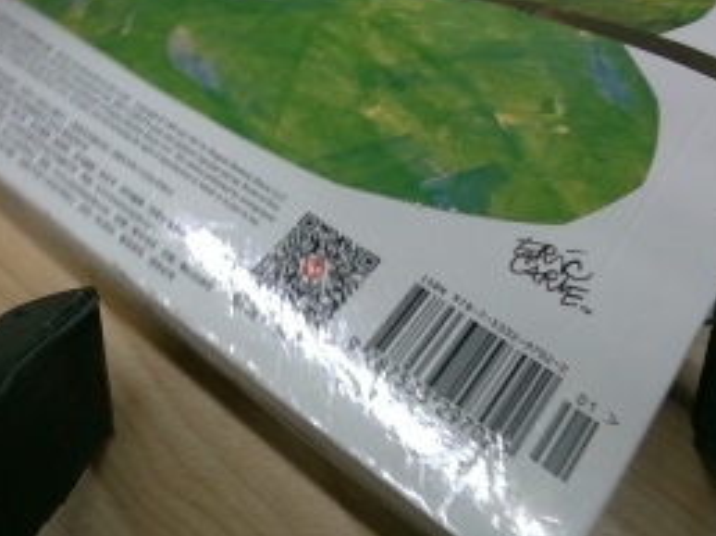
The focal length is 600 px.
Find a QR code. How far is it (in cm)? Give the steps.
Location: (314, 268)
Edges: (281, 239), (348, 294)
Span in pixels = sqrt((348 - 281)^2 + (294 - 239)^2) = 87 px
True span ≈ 1.3 cm
Depth = focal length * true span / span in pixels = 600 * 1.3 / 87 = 9.0 cm
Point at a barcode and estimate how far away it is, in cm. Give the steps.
Location: (431, 340)
Edges: (393, 311), (537, 416)
Span in pixels = sqrt((537 - 393)^2 + (416 - 311)^2) = 178 px
True span ≈ 2.2 cm
Depth = focal length * true span / span in pixels = 600 * 2.2 / 178 = 7.4 cm
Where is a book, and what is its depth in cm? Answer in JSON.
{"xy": [409, 151], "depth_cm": 9.2}
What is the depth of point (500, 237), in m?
0.085
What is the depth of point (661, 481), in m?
0.091
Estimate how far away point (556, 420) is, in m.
0.074
